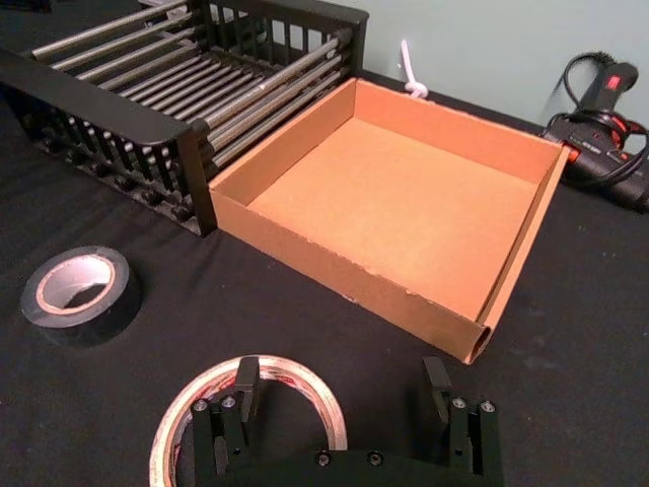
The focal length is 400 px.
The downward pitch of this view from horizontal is 47°.
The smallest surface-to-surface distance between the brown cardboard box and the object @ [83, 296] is 6.6 centimeters.
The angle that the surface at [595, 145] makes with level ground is 29°.
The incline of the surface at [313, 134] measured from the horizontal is 89°.
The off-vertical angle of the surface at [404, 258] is 90°.
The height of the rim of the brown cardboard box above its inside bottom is 3.8 centimeters.
